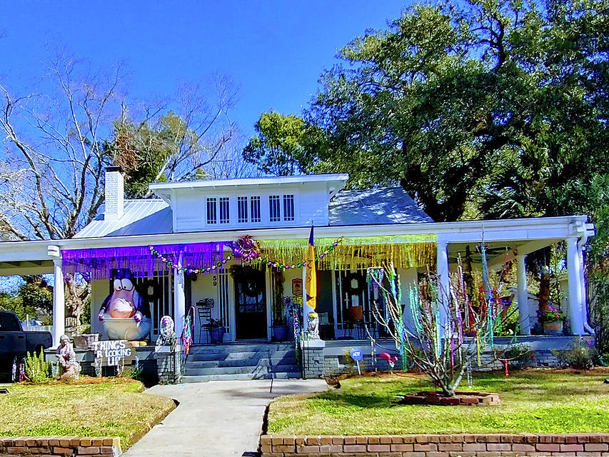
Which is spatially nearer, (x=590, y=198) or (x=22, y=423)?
(x=22, y=423)

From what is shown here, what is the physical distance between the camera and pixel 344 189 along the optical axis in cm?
2564

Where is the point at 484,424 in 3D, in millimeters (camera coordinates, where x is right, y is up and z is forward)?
(2105, -2294, 6852)

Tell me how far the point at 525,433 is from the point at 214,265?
10.2 meters

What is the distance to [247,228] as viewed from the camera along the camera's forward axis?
16.2 metres

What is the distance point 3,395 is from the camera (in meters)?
10.9

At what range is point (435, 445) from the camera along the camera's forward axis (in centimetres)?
618

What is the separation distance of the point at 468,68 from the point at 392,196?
15.9ft

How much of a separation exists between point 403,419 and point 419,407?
33.4 inches

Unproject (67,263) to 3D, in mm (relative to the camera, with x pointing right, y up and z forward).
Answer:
(-5967, -872, 14836)

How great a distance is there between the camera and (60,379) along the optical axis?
42.8 feet

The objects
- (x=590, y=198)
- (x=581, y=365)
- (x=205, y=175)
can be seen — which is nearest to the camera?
(x=581, y=365)

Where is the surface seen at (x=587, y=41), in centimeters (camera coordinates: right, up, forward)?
(904, 598, 1865)

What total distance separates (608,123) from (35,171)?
23.4m

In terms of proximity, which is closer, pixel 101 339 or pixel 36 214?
pixel 101 339

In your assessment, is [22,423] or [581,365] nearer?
[22,423]

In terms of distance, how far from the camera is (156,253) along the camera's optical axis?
14.2 m

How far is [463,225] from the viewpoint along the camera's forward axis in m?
14.1

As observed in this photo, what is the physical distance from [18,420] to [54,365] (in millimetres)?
5664

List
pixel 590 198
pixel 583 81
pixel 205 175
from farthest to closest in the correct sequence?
pixel 205 175 → pixel 583 81 → pixel 590 198

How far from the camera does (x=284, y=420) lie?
24.8 ft

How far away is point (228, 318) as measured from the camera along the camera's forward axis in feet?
54.7

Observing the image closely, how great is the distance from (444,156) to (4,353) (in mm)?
15947
